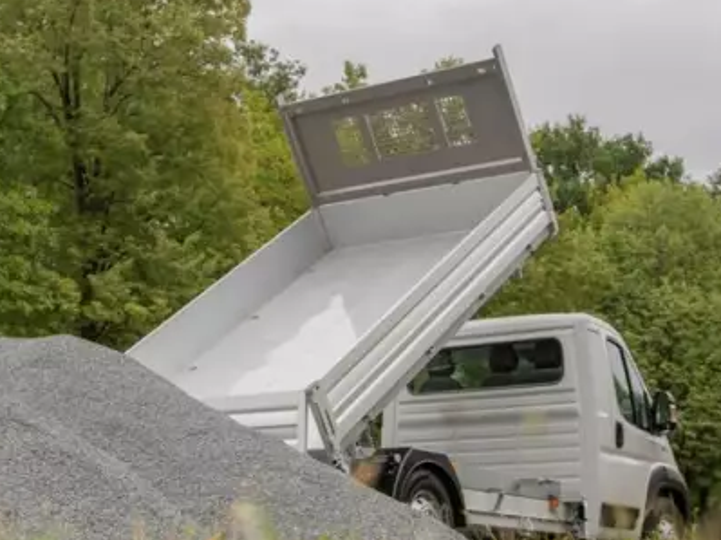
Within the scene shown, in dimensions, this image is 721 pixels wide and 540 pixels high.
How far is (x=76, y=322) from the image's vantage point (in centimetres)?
1989

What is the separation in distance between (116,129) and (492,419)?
9.75 metres

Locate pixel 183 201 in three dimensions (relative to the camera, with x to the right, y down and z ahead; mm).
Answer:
(-2256, -876, 20420)

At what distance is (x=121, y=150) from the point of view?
2030 cm

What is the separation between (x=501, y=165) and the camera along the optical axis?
39.5ft

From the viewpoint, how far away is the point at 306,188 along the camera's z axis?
513 inches

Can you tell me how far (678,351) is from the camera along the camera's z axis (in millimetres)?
22932

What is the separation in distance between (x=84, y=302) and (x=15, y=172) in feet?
6.63

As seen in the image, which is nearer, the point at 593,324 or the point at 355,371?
the point at 355,371

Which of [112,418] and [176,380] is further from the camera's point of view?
[176,380]

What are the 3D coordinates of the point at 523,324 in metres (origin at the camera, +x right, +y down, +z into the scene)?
(1.17, 0.39, 11.72)

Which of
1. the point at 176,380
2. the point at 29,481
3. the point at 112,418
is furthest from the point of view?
the point at 176,380

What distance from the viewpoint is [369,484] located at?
10.0 m

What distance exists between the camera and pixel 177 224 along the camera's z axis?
20540 millimetres

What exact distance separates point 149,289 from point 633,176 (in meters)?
22.4

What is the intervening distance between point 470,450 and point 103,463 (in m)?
4.29

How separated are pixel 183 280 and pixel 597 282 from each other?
788 centimetres

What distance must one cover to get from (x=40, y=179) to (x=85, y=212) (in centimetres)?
73

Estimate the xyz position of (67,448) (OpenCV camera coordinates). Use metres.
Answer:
(-1.44, 0.88, 7.85)

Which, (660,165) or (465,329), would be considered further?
(660,165)

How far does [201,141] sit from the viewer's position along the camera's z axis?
21.0 m

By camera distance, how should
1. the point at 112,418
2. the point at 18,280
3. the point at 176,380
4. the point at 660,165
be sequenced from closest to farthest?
the point at 112,418
the point at 176,380
the point at 18,280
the point at 660,165

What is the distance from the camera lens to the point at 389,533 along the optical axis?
8.53m
